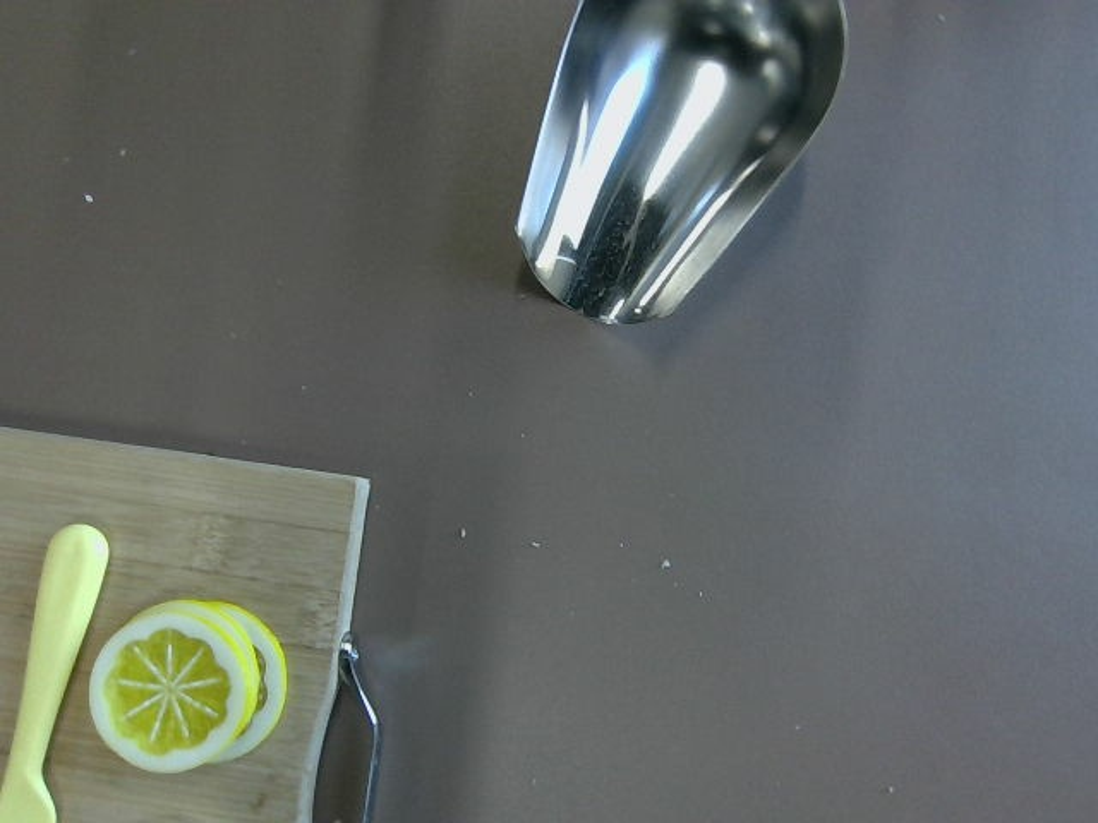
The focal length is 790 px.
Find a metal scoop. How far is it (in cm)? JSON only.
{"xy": [687, 139], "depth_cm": 29.9}
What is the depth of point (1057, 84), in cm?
31.8
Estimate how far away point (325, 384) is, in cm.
32.1
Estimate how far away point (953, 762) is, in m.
0.307
